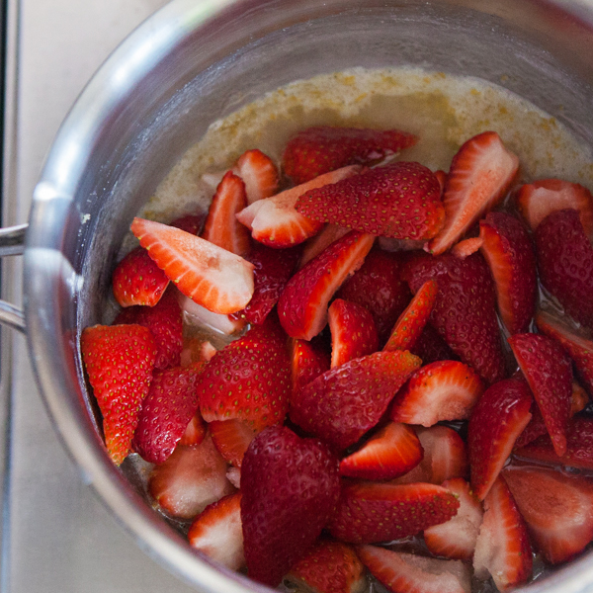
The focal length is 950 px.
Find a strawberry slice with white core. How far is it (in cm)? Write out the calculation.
Pixel: (198, 267)
Opposite edges: (131, 223), (249, 300)
Size in pixels = √((249 − 131)² + (300 − 223)²) = 141 px
Real size ≈ 4.1 cm
Distance = focal length × real size / size in pixels = 950 × 4.1 / 141 = 27.6 cm
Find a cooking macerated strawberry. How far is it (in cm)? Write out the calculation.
Pixel: (285, 499)
Opposite edges: (269, 584), (296, 436)
Size in pixels = √((296 − 269)² + (584 − 436)²) = 150 px
Real size ≈ 4.1 cm
Distance = focal length × real size / size in pixels = 950 × 4.1 / 150 = 26.0 cm
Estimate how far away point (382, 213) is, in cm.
27.6
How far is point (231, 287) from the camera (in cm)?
28.2
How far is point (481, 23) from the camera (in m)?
0.281
